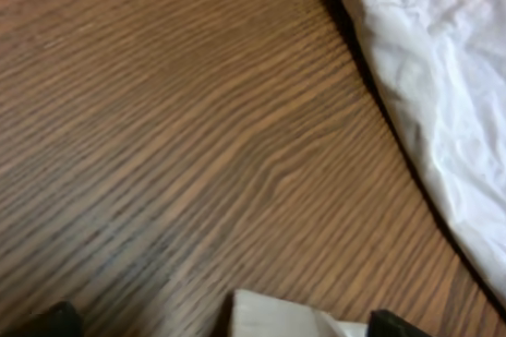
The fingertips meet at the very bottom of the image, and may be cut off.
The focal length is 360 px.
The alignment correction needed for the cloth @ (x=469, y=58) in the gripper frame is 13 centimeters to the right and 6 centimeters up.
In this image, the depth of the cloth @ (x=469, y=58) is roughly 19 centimeters.
